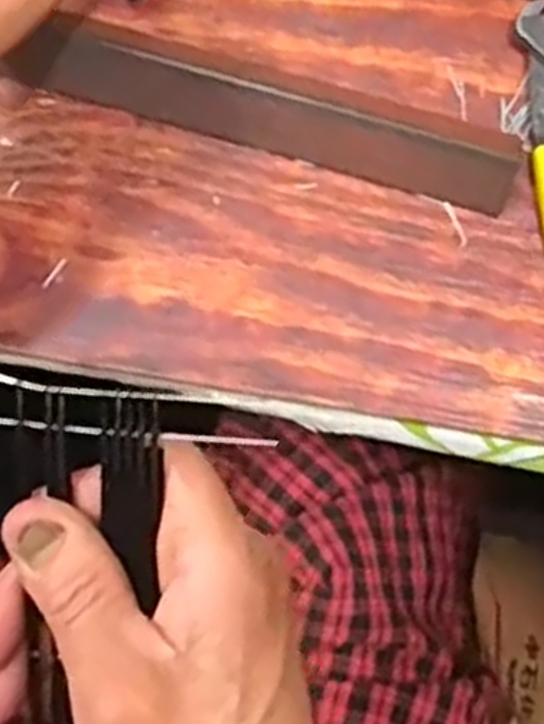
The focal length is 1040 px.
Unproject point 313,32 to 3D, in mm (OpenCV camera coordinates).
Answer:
(17, -138, 421)

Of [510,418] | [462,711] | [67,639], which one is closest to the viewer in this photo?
[67,639]

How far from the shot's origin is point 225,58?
1.372 ft

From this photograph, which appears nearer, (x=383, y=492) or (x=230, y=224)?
(x=230, y=224)

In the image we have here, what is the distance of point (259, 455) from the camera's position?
618 mm

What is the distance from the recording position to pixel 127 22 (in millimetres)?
428

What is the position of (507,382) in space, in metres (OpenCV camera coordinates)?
(0.089, 0.008, 0.393)

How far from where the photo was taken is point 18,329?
40.7 centimetres

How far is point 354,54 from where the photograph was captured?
1.374 feet

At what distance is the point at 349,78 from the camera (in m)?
0.417

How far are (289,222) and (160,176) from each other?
55 millimetres

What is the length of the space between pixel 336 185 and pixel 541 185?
0.081m

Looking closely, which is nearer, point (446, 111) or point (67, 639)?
point (67, 639)

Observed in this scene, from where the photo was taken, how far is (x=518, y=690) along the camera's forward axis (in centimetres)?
96.4

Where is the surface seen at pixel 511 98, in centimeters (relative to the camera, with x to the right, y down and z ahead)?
(9.7, -10.7, 40.9)

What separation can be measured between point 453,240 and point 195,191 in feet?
0.343

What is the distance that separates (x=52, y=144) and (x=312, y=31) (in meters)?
0.117

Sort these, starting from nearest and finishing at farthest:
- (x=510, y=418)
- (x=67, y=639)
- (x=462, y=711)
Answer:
(x=67, y=639) < (x=510, y=418) < (x=462, y=711)

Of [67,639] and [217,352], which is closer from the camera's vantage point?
[67,639]

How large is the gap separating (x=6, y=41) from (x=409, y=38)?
0.590 ft

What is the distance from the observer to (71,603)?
291mm

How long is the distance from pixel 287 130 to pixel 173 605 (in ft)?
0.653

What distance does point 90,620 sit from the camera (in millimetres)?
289
